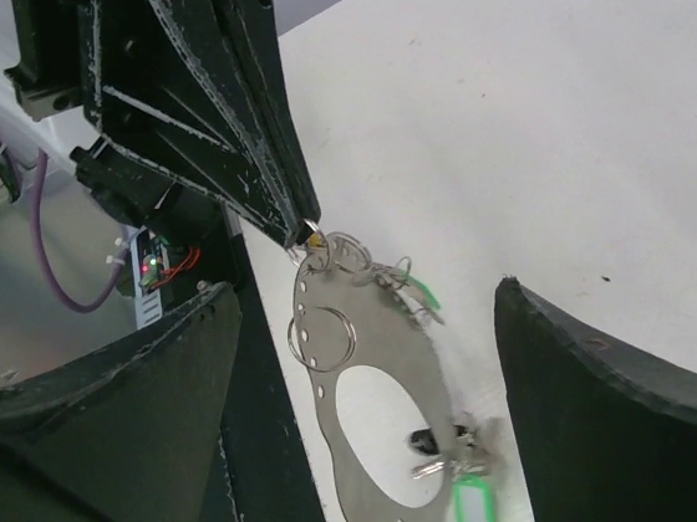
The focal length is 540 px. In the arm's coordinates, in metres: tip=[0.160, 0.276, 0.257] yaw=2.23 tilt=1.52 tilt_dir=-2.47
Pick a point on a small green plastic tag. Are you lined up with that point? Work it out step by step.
Small green plastic tag: pixel (473, 494)
Spot straight below the gripper: (506, 473)
Error right in the image ≈ -0.022 m
Error up in the image ≈ -0.010 m
Image right, in the arm's axes = (cos(yaw), sin(yaw)) = (cos(2.23), sin(2.23)) = (-0.612, 0.790)
Image up, in the arm's axes = (-sin(yaw), cos(yaw)) = (-0.790, -0.612)
Move = error right * image right + error up * image up = -0.022 * (-0.612, 0.790) + (-0.010) * (-0.790, -0.612) = (0.021, -0.011) m
Goal = tip + move = (0.160, 0.276) + (0.021, -0.011) = (0.181, 0.265) m
Length of the move = sqrt(0.021^2 + (-0.011)^2) = 0.024 m
Lined up (within 0.02 m)? 0.024 >= 0.02, so no
